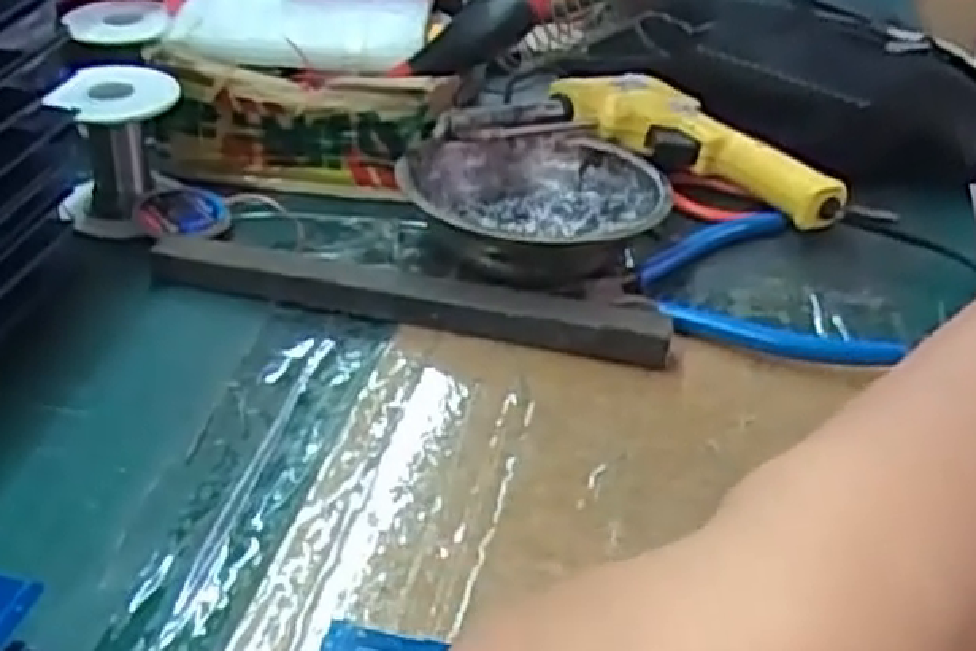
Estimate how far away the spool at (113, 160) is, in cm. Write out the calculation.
Edge pixels: (116, 64), (116, 240)
Real size ≈ 8.8 cm
Apparent size = 240 - 64 = 176 px
Focal length ≈ 1110 px
Distance from the camera = focal length * real size / apparent size = 1110 * 8.8 / 176 = 55.5 cm
